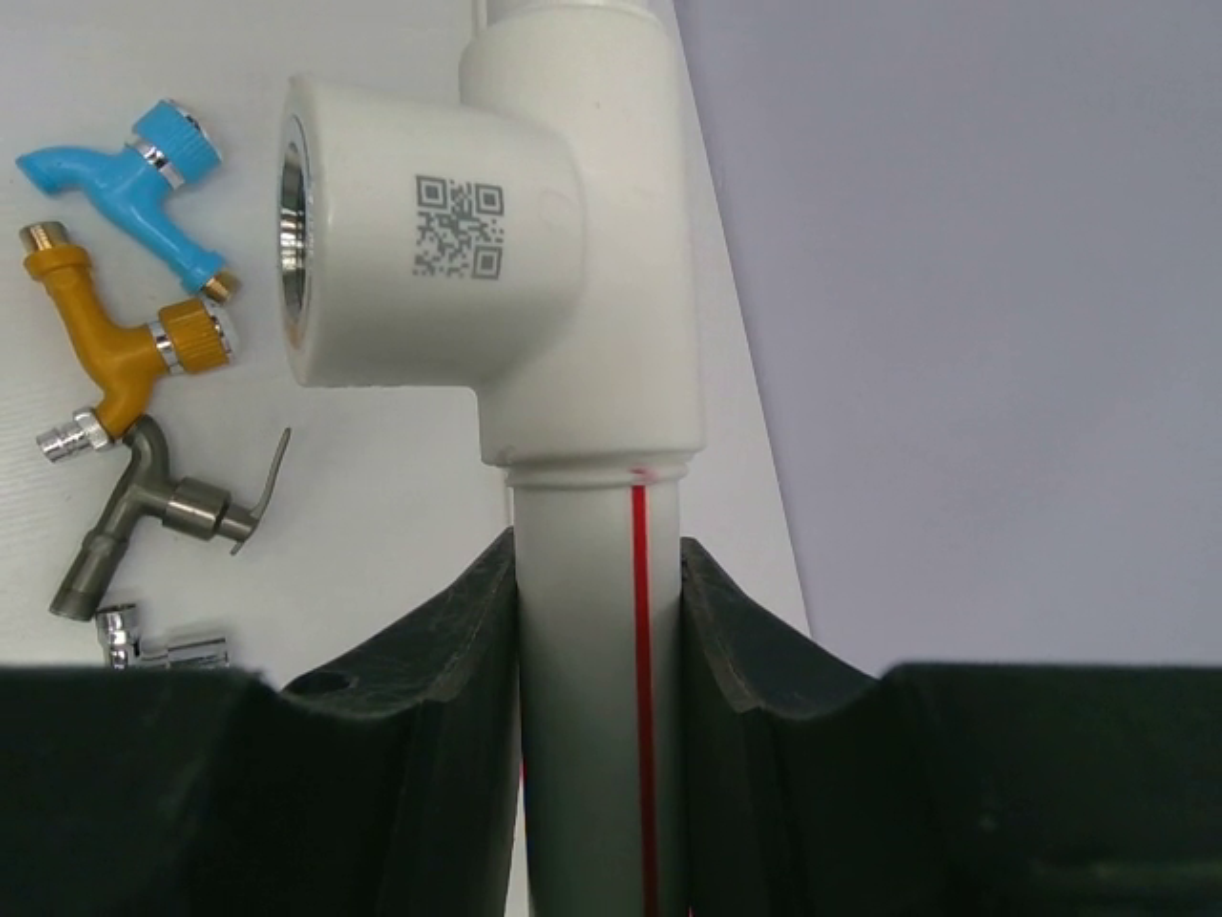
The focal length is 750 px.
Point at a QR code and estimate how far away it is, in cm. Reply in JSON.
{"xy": [461, 234], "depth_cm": 8.6}
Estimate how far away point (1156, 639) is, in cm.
47.2
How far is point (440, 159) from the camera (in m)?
0.085
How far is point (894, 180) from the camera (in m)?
0.529
